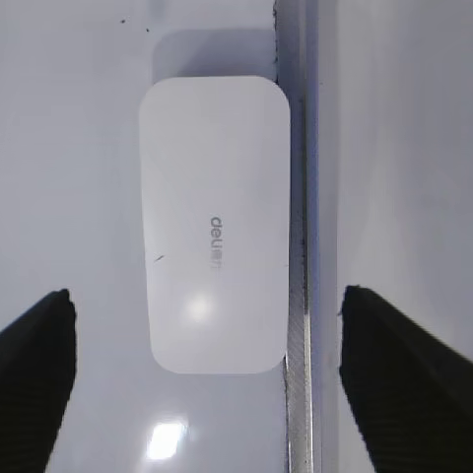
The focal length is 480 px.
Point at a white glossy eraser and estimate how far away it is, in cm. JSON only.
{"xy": [214, 132], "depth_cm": 19.6}
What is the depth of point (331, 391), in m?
0.265
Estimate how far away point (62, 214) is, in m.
0.239
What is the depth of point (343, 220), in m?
0.242
